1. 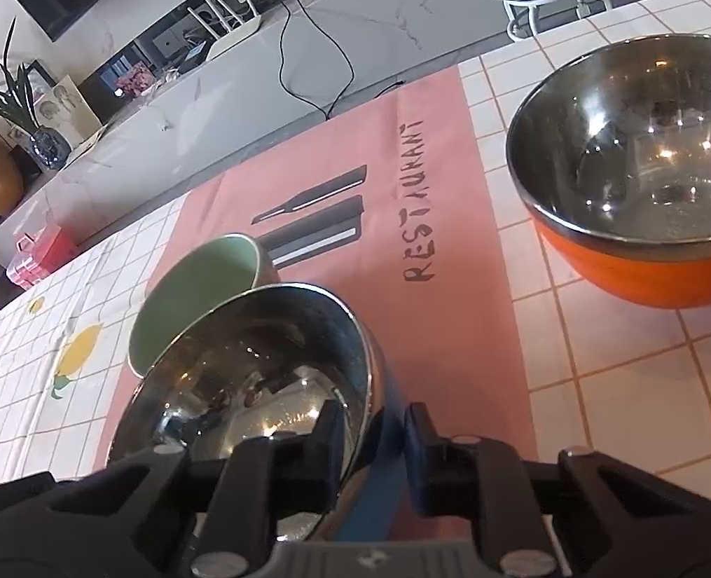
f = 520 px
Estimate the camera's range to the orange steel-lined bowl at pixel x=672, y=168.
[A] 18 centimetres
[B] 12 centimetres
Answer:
A
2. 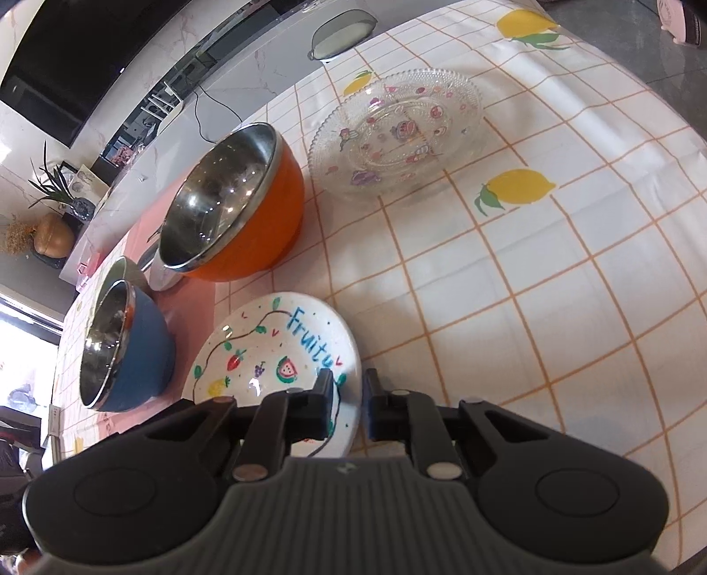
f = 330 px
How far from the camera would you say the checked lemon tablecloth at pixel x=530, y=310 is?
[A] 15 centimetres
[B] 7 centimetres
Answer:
A
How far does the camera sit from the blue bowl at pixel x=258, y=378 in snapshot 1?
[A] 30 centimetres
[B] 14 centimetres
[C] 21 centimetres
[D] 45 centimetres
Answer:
C
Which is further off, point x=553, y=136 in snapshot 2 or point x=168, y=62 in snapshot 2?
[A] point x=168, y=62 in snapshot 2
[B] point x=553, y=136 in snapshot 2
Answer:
A
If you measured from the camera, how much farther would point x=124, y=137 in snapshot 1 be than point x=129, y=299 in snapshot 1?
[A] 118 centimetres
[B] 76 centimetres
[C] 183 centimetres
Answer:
A
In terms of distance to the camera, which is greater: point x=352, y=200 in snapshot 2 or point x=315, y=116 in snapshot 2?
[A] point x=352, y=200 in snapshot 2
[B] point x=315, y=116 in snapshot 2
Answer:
B
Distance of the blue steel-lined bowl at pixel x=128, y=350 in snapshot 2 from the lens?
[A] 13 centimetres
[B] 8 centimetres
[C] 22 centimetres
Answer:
C
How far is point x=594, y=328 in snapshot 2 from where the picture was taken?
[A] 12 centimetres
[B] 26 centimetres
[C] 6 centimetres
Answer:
A
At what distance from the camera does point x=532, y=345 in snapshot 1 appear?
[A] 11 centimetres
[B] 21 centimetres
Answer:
B
